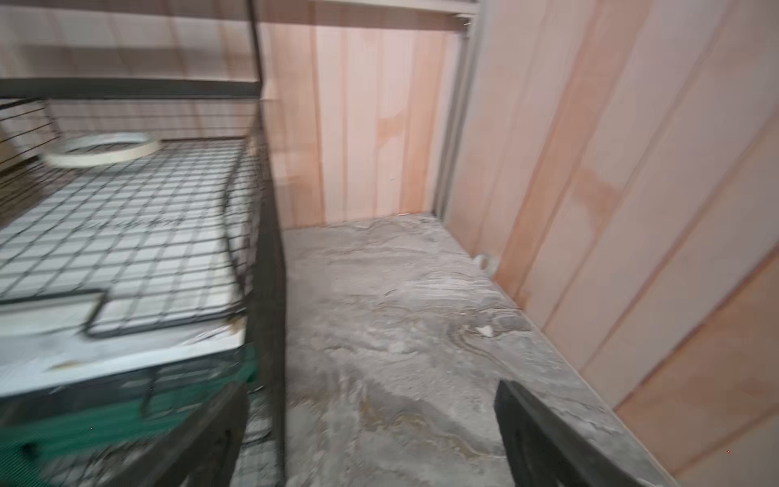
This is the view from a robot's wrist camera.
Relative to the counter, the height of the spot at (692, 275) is 160 millimeters.
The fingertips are 218 millimeters off the counter.
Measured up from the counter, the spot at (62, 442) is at 132 millimeters.
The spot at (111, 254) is 199 millimeters above the counter.
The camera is 313 millimeters above the counter.
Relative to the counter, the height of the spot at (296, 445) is 0 millimeters.
